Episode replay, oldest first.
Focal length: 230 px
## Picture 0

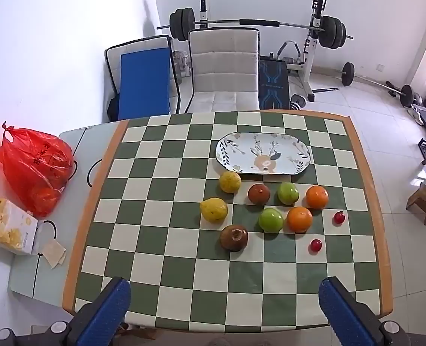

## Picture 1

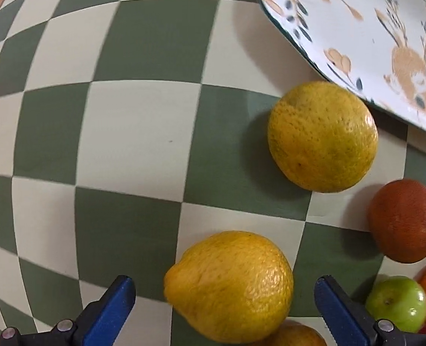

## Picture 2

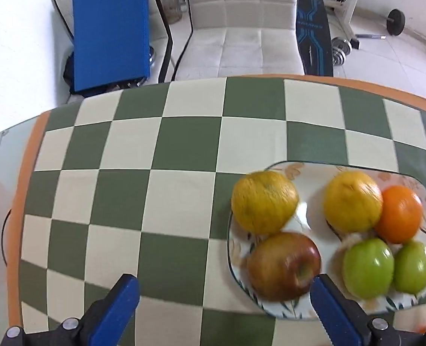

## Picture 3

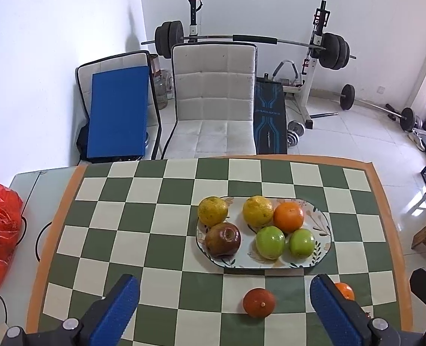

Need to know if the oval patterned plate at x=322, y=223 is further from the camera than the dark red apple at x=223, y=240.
Yes

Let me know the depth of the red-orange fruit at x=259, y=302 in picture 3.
The red-orange fruit at x=259, y=302 in picture 3 lies at roughly 31.9 cm from the camera.

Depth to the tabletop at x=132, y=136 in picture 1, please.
The camera is separated from the tabletop at x=132, y=136 in picture 1 by 13.6 cm.

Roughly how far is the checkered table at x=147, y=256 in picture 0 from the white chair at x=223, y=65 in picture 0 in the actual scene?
Measured in 3D, the distance from the checkered table at x=147, y=256 in picture 0 to the white chair at x=223, y=65 in picture 0 is 116.2 cm.

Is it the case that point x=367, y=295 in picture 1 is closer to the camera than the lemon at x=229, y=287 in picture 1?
No

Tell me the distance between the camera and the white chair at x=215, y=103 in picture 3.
The white chair at x=215, y=103 in picture 3 has a depth from the camera of 115.0 cm.

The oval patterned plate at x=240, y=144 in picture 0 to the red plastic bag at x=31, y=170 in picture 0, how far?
The estimated distance from the red plastic bag at x=31, y=170 in picture 0 to the oval patterned plate at x=240, y=144 in picture 0 is 67.1 cm.

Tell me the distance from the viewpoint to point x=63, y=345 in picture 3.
Point x=63, y=345 in picture 3 lies at roughly 5.0 cm from the camera.

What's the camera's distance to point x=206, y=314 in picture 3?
The camera is separated from point x=206, y=314 in picture 3 by 35.4 cm.

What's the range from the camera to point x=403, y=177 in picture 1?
Point x=403, y=177 in picture 1 appears at a camera distance of 13.1 cm.

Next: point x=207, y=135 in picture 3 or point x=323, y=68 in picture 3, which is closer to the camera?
Out of point x=207, y=135 in picture 3 and point x=323, y=68 in picture 3, closest to the camera is point x=207, y=135 in picture 3.

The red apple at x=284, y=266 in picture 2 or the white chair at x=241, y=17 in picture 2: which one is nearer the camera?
From the camera's viewpoint, the closer of the red apple at x=284, y=266 in picture 2 and the white chair at x=241, y=17 in picture 2 is the red apple.

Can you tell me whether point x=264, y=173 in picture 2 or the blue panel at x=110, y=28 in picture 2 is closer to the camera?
Comparing how far point x=264, y=173 in picture 2 and the blue panel at x=110, y=28 in picture 2 are from the camera, the nearer is point x=264, y=173 in picture 2.

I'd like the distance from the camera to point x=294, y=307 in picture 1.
Looking through the camera, point x=294, y=307 in picture 1 is about 13.7 cm away.

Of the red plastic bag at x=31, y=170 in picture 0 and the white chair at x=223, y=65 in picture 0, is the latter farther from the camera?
Yes

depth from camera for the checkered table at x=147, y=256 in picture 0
By my estimate, the checkered table at x=147, y=256 in picture 0 is 52.7 cm from the camera.

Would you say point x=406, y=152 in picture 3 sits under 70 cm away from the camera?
No

